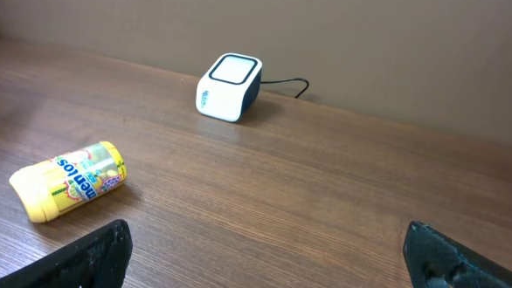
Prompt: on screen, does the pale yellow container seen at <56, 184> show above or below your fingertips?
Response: above

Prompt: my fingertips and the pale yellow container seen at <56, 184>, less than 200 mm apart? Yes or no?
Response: no

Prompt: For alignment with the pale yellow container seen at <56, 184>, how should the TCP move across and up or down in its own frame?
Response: left by 207 mm, down by 91 mm

